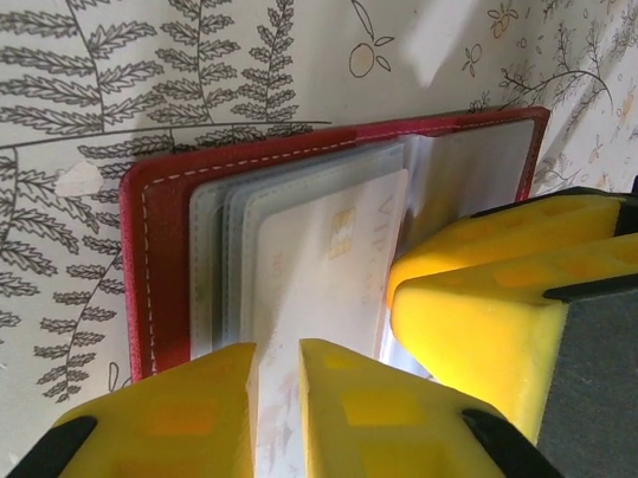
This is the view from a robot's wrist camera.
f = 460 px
The pale pinkish card seen at (x=327, y=252): still ahead of the fingertips after they advance 4 cm in the direction they face? Answer in JSON.
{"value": false}
Across and up/down, how far is the pale pinkish card seen at (x=327, y=252) from where the TCP is pointing? In cm, please. Answer in JSON. Count right and up as positive.
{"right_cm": 1.1, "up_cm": 1.4}
